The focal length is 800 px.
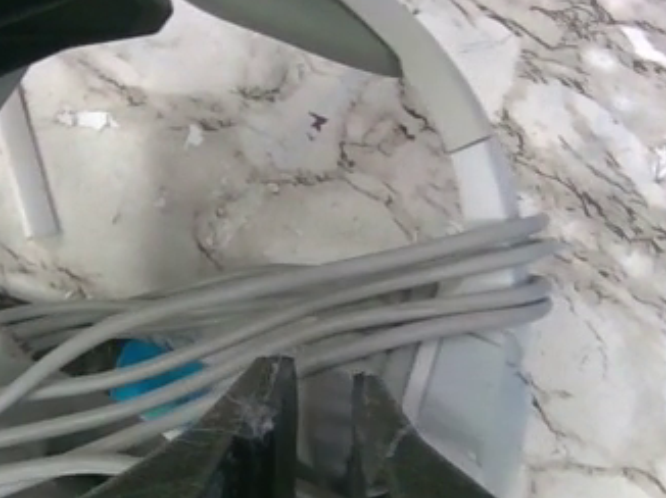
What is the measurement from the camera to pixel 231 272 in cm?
29.5

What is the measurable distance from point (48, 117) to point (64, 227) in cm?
4.2

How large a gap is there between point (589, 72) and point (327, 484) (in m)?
0.167

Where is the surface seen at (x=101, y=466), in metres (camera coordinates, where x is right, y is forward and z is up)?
(-0.049, 0.166, -0.046)

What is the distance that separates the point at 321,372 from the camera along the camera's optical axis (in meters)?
0.167

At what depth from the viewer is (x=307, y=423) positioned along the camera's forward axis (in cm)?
16.5

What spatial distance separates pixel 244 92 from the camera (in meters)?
0.289

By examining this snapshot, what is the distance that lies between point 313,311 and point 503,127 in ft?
0.408

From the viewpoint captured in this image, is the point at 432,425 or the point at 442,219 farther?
the point at 442,219

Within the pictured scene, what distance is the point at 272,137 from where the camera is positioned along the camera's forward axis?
0.943 ft

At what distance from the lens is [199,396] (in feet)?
0.575

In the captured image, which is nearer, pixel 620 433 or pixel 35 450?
pixel 35 450

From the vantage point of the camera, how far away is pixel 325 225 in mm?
285

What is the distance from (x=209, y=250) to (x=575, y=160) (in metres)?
0.133

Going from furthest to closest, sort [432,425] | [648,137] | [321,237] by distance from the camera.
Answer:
[321,237] > [648,137] > [432,425]

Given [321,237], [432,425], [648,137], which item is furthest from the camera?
[321,237]

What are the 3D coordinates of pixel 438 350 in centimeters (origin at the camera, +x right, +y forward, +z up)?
(2.2, 16.7, -2.1)

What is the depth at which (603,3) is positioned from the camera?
10.11 inches

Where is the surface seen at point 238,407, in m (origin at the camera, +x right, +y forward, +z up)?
(-0.015, 0.122, -0.024)

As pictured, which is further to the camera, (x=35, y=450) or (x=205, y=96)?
(x=205, y=96)

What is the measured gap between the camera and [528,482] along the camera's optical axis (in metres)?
0.273

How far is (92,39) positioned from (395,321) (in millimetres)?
108

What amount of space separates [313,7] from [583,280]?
0.138 m
